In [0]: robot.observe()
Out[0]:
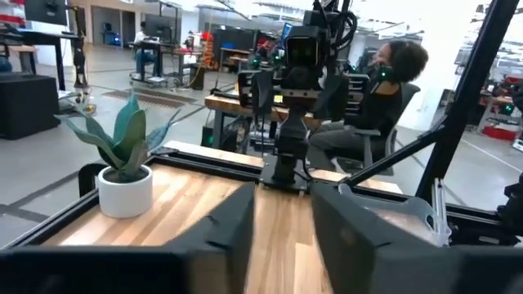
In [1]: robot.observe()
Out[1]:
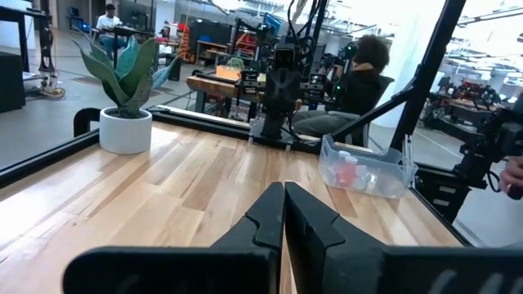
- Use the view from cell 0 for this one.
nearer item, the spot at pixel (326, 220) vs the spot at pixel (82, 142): spot at pixel (326, 220)
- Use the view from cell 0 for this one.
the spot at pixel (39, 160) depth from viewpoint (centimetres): 234
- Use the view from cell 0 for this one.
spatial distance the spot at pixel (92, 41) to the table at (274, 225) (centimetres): 626
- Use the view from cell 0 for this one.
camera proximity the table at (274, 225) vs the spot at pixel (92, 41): table at (274, 225)
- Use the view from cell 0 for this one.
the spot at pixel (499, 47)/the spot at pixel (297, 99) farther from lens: spot at pixel (499, 47)
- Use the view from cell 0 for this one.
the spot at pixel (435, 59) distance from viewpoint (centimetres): 454
